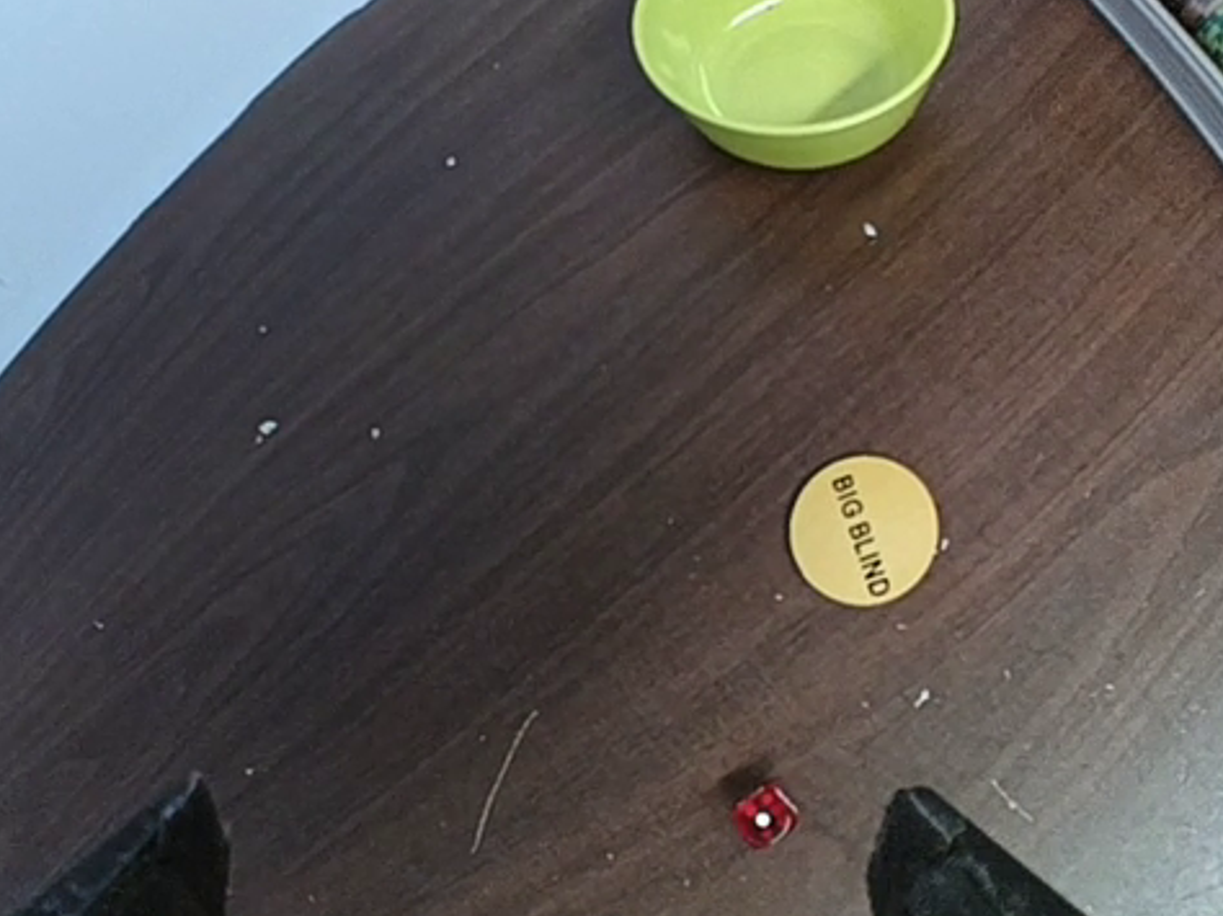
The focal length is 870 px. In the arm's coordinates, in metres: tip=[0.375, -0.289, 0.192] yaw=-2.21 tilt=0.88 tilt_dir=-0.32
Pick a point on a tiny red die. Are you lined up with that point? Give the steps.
Tiny red die: at (765, 816)
Going straight down, the gripper lands at: (746, 778)
Offset right in the image ≈ 0.007 m
Offset up in the image ≈ -0.011 m
Image right, in the arm's axes = (cos(yaw), sin(yaw)) = (cos(-2.21), sin(-2.21)) = (-0.597, -0.803)
Image up, in the arm's axes = (-sin(yaw), cos(yaw)) = (0.803, -0.597)
Move = offset right · image right + offset up · image up = 0.007 · (-0.597, -0.803) + (-0.011) · (0.803, -0.597) = (-0.013, 0.001) m
Target = tip + move = (0.375, -0.289) + (-0.013, 0.001) = (0.362, -0.288) m
Distance to move = √((-0.013)² + 0.001²) = 0.013 m
Lined up (within 0.02 m)? 0.013 < 0.02, so yes
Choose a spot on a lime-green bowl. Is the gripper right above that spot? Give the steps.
Lime-green bowl: at (793, 24)
Going straight down, the gripper lands at: (746, 778)
Offset right in the image ≈ 0.047 m
Offset up in the image ≈ 0.272 m
Image right, in the arm's axes = (cos(yaw), sin(yaw)) = (cos(-2.21), sin(-2.21)) = (-0.597, -0.803)
Image up, in the arm's axes = (-sin(yaw), cos(yaw)) = (0.803, -0.597)
Move = offset right · image right + offset up · image up = 0.047 · (-0.597, -0.803) + 0.272 · (0.803, -0.597) = (0.190, -0.200) m
Target = tip + move = (0.375, -0.289) + (0.190, -0.200) = (0.565, -0.489) m
Distance to move = √(0.190² + (-0.200)²) = 0.276 m
Lined up (within 0.02 m)? 0.276 ≥ 0.02, so no
